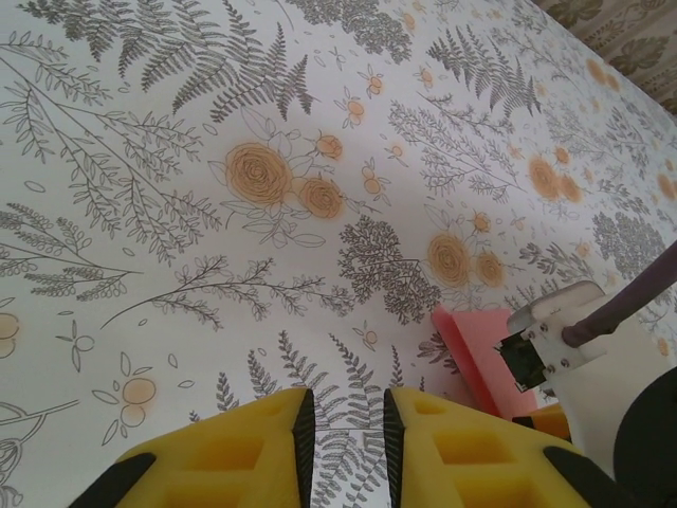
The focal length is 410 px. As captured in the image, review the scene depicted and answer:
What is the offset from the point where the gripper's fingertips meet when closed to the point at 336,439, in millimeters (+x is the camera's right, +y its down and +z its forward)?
(-5, 63, 122)

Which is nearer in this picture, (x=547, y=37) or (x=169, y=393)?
(x=169, y=393)

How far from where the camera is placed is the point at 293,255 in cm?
23.6

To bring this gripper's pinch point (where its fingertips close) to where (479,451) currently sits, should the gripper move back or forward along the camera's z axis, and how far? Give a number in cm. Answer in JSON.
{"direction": "back", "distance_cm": 2.4}

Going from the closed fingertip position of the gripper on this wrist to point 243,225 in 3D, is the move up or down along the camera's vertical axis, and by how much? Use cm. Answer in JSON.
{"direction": "up", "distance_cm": 5.0}

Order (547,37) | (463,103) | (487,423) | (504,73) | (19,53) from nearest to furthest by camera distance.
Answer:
(487,423) < (19,53) < (463,103) < (504,73) < (547,37)

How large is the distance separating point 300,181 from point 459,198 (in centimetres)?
13.8

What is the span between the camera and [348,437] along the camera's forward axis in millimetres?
220

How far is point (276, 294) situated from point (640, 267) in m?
0.423

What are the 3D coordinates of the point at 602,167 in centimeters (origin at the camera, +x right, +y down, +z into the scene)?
(29.9, -10.0, 46.9)

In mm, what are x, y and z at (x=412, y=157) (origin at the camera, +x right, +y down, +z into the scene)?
(53, -74, 311)

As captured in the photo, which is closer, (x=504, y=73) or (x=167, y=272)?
(x=167, y=272)

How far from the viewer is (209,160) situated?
227mm

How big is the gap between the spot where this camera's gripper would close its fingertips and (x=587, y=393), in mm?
125

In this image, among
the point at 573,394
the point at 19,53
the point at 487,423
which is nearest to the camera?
the point at 487,423

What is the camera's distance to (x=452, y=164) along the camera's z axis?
1.093 feet

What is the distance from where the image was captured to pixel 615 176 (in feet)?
1.575

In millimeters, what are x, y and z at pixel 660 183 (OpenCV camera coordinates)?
(424, -94, 542)

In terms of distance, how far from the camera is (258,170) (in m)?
0.241

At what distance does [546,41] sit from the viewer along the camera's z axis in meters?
0.495

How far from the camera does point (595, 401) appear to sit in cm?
16.7

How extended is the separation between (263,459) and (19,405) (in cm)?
15.0

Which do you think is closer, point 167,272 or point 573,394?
point 573,394

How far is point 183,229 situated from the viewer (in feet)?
0.685

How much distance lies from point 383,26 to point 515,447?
35.4cm

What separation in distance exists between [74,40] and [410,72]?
24.0 cm

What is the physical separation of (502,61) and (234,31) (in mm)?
293
